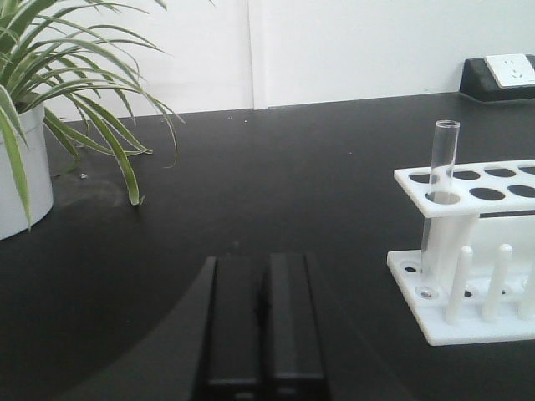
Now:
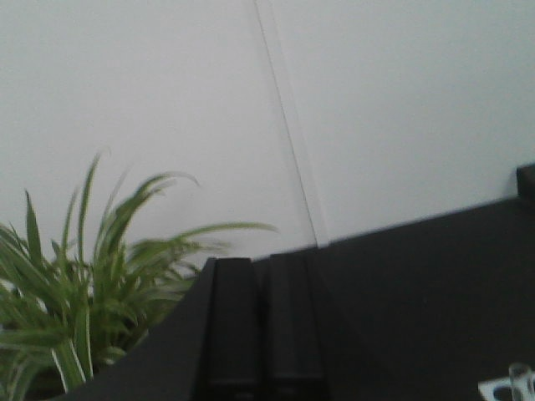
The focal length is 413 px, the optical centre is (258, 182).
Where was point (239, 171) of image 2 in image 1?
[180, 4]
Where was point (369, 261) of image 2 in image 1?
[304, 123]
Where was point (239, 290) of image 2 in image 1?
on the gripper
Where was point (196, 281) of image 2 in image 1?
on the gripper
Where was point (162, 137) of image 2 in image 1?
out of view
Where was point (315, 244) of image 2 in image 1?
[252, 107]
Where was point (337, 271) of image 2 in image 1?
[269, 127]
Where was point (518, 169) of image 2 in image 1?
[467, 60]
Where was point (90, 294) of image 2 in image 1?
out of view
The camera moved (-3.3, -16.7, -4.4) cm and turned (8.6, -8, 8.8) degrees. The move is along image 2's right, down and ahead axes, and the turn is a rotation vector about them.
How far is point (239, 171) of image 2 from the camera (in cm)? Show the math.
In image 1: (180, 4)
Lens distortion: small
Without the rotation = (180, 4) rotated by (-8.6, 8, -8.8) degrees = (221, 85)
Shift in y = 85 - 171 = -86 px
Pixels from centre = 85 - 182 = -97 px
Depth = (focal length * move down - pixels from centre * move ahead) / shift = (413 * (-16.7) - (-97) * (-4.4)) / (-86) = (-6897.1 - 426.8) / (-86) = -7323.9 / (-86) = 85.2 cm
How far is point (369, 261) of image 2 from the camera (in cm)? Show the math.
In image 1: (304, 123)
Lens distortion: small
Without the rotation = (304, 123) rotated by (-8.6, 8, -8.8) degrees = (358, 174)
Shift in y = 174 - 261 = -87 px
Pixels from centre = 174 - 182 = -8 px
Depth = (focal length * move down - pixels from centre * move ahead) / shift = (413 * (-16.7) - (-8) * (-4.4)) / (-87) = (-6897.1 - 35.2) / (-87) = -6932.3 / (-87) = 79.7 cm
